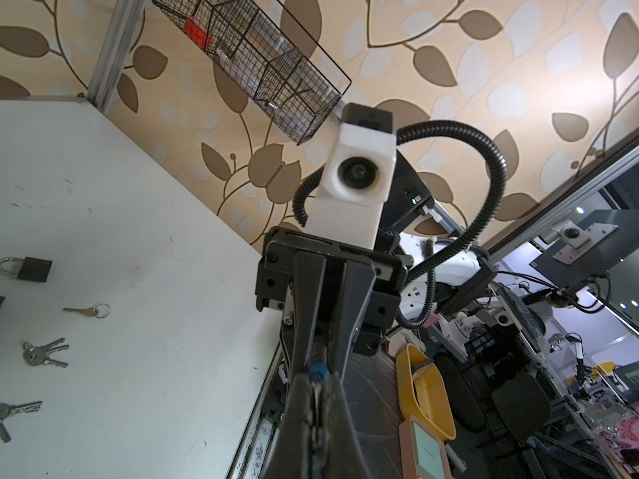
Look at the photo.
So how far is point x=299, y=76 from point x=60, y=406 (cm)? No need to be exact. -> 65
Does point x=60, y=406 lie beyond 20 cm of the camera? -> Yep.
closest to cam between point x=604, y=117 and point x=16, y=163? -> point x=16, y=163
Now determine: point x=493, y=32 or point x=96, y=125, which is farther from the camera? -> point x=96, y=125
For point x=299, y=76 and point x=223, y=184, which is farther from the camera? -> point x=223, y=184
